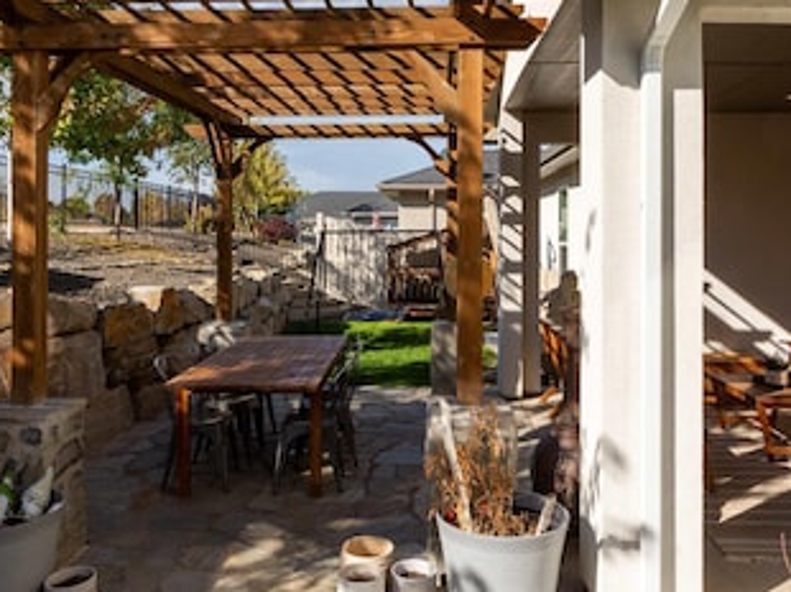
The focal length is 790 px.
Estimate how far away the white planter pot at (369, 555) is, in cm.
368.9
